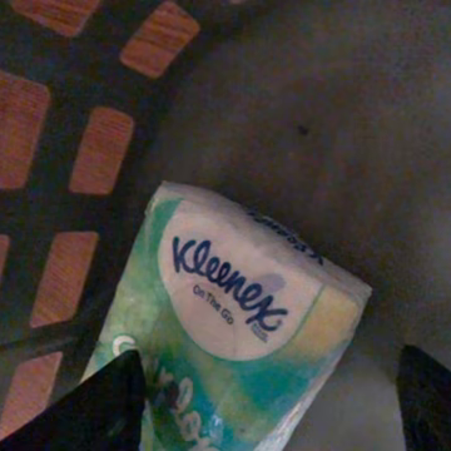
| end effector lateral offset to the dark basket at (55,115) | 0.046 m to the left. |
| Tool tip up/down in camera frame to the dark basket at (55,115) | Up. |
| depth at the dark basket at (55,115) | 0.087 m. |
